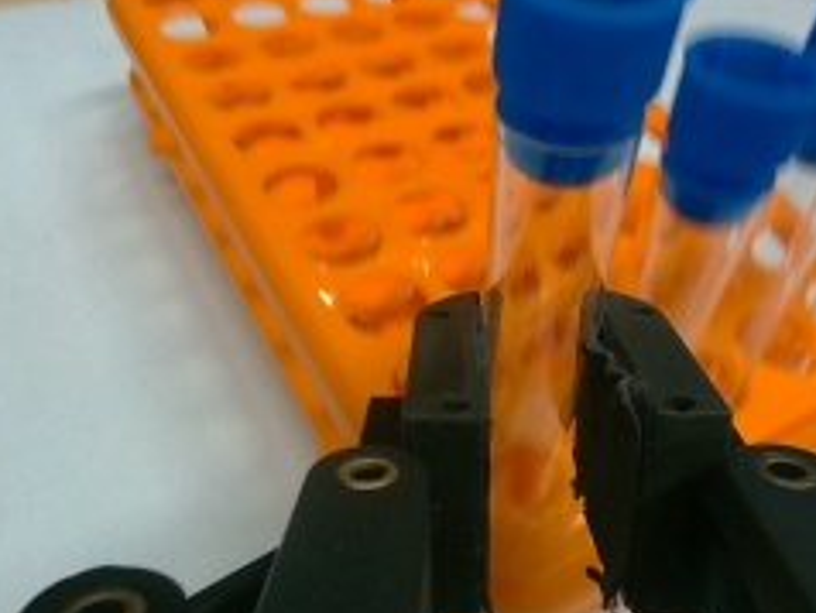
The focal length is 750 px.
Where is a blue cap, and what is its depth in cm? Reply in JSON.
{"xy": [752, 83], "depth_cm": 8.6}
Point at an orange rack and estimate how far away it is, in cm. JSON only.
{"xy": [313, 70], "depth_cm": 21.6}
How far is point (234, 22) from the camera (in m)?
0.234
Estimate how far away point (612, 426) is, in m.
0.082
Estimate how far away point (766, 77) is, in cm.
8.6
